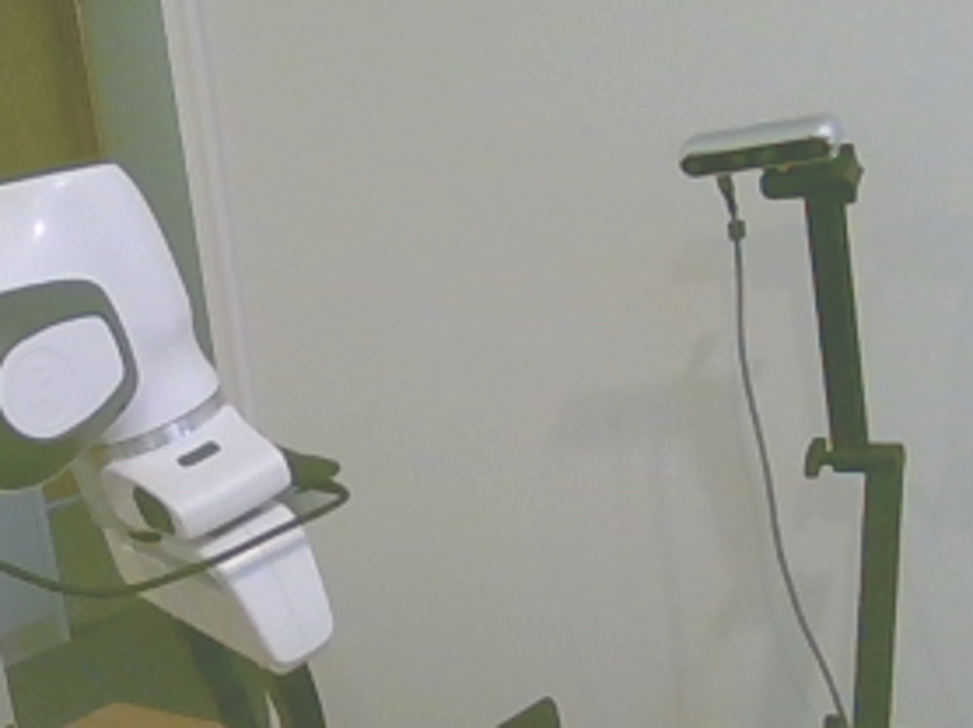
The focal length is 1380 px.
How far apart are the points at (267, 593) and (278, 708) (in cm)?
9.3
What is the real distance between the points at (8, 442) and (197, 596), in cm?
16.8
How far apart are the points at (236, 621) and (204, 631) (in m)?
0.117
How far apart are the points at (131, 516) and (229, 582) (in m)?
0.069
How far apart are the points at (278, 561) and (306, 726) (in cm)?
12.0
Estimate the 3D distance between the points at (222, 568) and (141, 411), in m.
0.089
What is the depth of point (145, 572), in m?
0.794
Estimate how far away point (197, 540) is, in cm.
66.3
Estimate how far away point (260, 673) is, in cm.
72.7
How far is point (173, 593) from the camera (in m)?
0.766
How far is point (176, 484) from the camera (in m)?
0.661
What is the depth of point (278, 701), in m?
0.726
